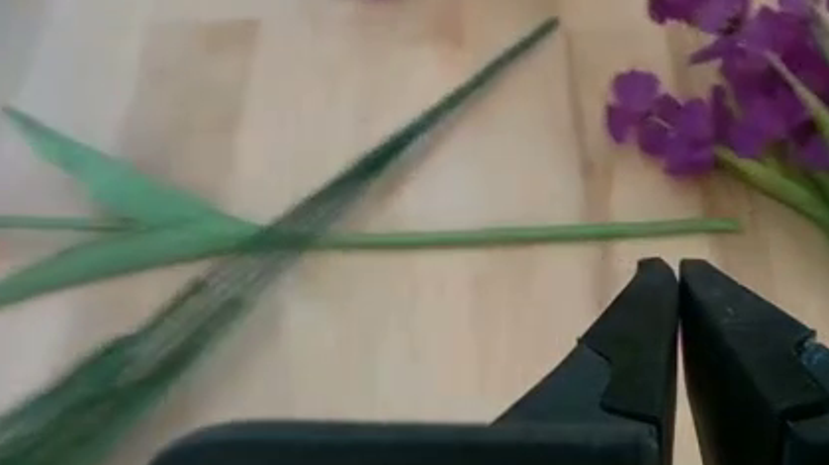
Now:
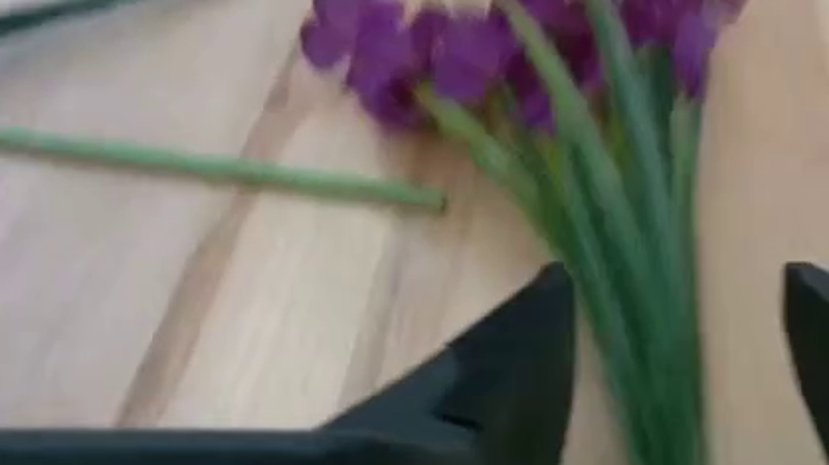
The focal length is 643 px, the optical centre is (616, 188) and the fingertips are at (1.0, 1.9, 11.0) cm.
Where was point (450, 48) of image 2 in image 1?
[745, 120]
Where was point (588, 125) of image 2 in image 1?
out of view
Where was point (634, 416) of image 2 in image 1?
out of view
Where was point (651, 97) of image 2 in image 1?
out of view
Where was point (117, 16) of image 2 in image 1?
[442, 123]
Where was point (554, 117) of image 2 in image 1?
out of view
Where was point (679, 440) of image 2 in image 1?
out of view
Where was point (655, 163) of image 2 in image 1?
out of view
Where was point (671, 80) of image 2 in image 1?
out of view
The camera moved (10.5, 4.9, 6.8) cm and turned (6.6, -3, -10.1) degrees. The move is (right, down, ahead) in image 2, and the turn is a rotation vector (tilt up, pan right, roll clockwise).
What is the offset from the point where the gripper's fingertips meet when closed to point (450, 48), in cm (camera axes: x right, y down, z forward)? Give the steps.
In image 1: (745, 120)
Lens distortion: small
With the camera's turn undone = (745, 120) rotated by (-6.6, 3, 10.1) degrees = (783, 220)
Shift in x = 783 - 450 = 333 px
Pixels from centre = 783 - 616 = 167 px
Depth = (focal length * move right - pixels from centre * move ahead) / shift = (643 * 10.5 - 167 * 6.8) / 333 = (6751.5 - 1135.6) / 333 = 5615.9 / 333 = 16.9 cm
Right of the camera = (x - centre x) * depth / focal length = (450 - 616) * 16.9 / 643 = -4.4 cm
Down from the camera = (y - centre y) * depth / focal length = (48 - 188) * 16.9 / 643 = -3.7 cm
Offset = (right, down, depth) - fingertips = (-4.4, -3.7, 16.9) - (1.0, 1.9, 11.0) = (-5.4, -5.6, 5.9) cm
Would closing now pinch that exact spot? no
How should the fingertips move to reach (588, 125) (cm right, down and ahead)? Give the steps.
In image 1: out of view, so can't triangulate
Depth: about 15.4 cm
Right of the camera = (x - centre x) * depth / focal length = (588 - 616) * 15.4 / 643 = -0.7 cm
Down from the camera = (y - centre y) * depth / focal length = (125 - 188) * 15.4 / 643 = -1.5 cm
Offset = (right, down, depth) - fingertips = (-0.7, -1.5, 15.4) - (1.0, 1.9, 11.0) = (-1.7, -3.4, 4.4) cm
Would closing now pinch that exact spot? no
